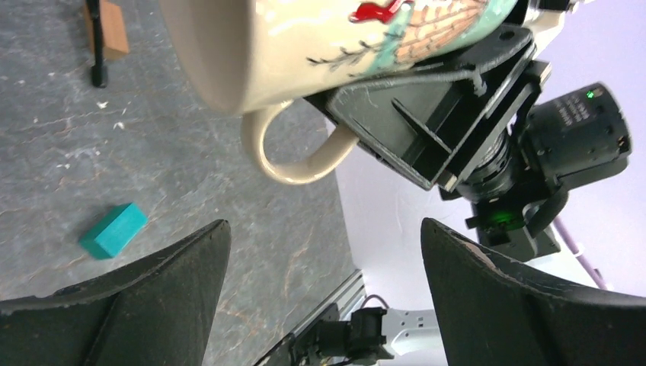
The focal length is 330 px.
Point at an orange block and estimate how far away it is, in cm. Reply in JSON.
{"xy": [115, 37], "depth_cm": 33.1}
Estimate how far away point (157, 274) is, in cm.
8.7
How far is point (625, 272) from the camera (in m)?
0.680
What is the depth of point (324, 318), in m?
0.653
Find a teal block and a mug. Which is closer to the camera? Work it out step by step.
Teal block: at (108, 236), depth ≈ 28.9 cm
Mug: at (270, 51), depth ≈ 8.4 cm
Compare the depths: 8.4 < 28.9
Closer to the camera: mug
